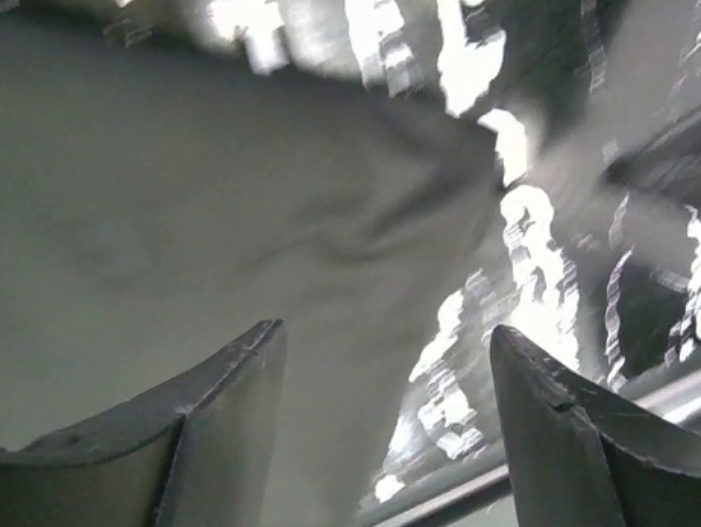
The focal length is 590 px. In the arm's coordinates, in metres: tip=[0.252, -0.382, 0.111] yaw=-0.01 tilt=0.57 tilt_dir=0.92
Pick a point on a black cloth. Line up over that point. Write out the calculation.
Black cloth: pixel (119, 207)
Going straight down, the gripper lands at: (303, 219)
Gap right in the image ≈ -0.064 m
Gap up in the image ≈ 0.011 m
Image right, in the arm's axes = (cos(yaw), sin(yaw)) = (cos(-0.01), sin(-0.01)) = (1.000, -0.010)
Image up, in the arm's axes = (-sin(yaw), cos(yaw)) = (0.010, 1.000)
Move = gap right * image right + gap up * image up = -0.064 * (1.000, -0.010) + 0.011 * (0.010, 1.000) = (-0.064, 0.012) m
Goal = tip + move = (0.252, -0.382) + (-0.064, 0.012) = (0.188, -0.370) m
Length of the move = sqrt((-0.064)^2 + 0.012^2) = 0.065 m
Lined up before moving (within 0.02 m)? 0.065 >= 0.02, so no
